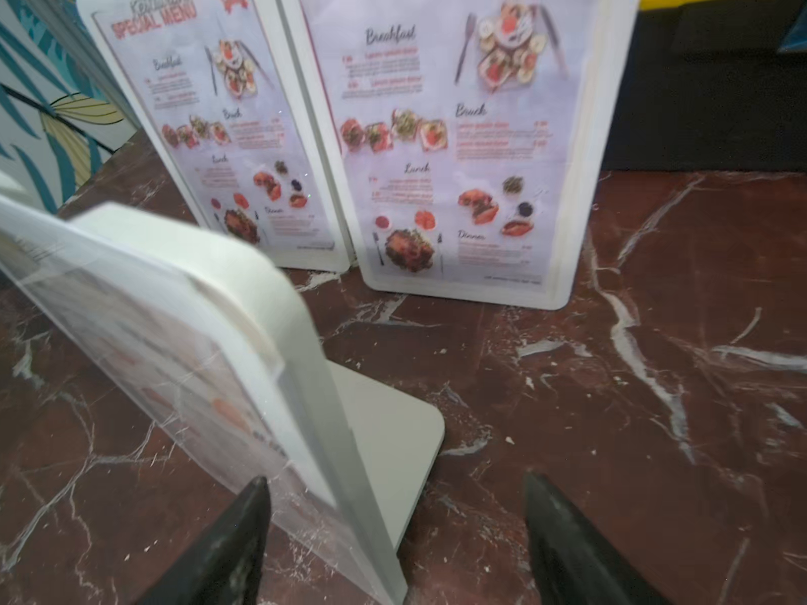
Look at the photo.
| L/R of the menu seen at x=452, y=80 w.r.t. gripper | right |
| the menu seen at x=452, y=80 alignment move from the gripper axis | right by 0.03 m and up by 0.10 m |
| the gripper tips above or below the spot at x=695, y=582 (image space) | above |
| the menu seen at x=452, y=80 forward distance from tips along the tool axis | 0.15 m |
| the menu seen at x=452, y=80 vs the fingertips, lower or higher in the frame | higher |
